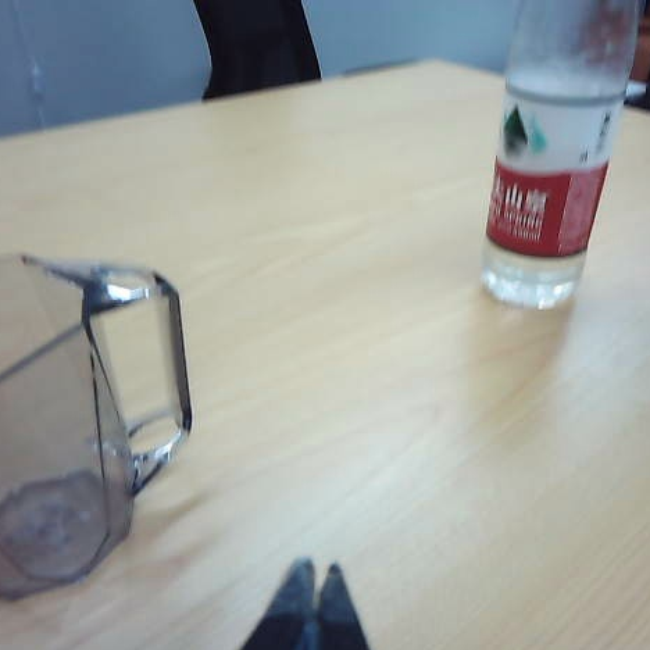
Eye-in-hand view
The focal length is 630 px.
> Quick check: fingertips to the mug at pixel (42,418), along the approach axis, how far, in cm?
The gripper's remaining advance to be level with the mug at pixel (42,418) is 8.6 cm.
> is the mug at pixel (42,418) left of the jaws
Yes.
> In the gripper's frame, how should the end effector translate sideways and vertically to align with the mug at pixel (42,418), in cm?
To center the mug at pixel (42,418) on the tool axis, the gripper moves 9.1 cm left and 3.3 cm down.
